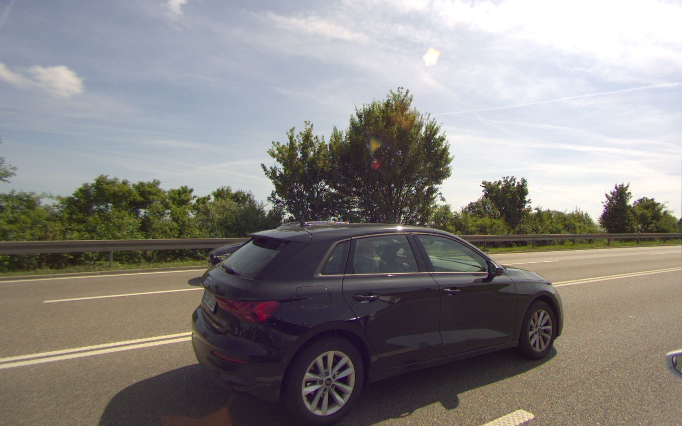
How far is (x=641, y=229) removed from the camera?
30.4 metres

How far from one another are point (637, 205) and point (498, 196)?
59.6ft

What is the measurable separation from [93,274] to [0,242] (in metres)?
2.35

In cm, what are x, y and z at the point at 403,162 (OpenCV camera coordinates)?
(315, -269, 1833)

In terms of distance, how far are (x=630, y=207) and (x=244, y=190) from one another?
33.4 m

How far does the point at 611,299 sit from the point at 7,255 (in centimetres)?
1568

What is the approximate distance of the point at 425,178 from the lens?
19.5 metres

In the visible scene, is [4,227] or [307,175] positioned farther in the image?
[307,175]

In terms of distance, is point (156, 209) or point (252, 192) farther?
point (252, 192)

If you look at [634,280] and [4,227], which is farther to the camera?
[4,227]

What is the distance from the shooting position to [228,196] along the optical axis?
1623 cm

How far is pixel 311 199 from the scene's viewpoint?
16.2m

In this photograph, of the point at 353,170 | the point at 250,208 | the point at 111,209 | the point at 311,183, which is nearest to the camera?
the point at 111,209

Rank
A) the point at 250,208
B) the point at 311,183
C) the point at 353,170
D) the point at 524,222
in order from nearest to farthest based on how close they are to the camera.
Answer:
the point at 250,208 → the point at 311,183 → the point at 353,170 → the point at 524,222

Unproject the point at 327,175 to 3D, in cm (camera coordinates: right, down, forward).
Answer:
(-77, -182, 1644)

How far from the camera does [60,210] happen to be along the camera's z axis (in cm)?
1189

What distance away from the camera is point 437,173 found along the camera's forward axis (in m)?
19.8

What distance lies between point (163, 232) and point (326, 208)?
6961 mm

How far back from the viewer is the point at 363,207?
58.0 feet

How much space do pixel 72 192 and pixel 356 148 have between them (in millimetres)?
11505

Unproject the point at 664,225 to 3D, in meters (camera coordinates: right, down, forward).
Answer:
(28.68, 0.82, 31.23)

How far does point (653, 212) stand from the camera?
32703 millimetres

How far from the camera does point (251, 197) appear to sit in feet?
51.3
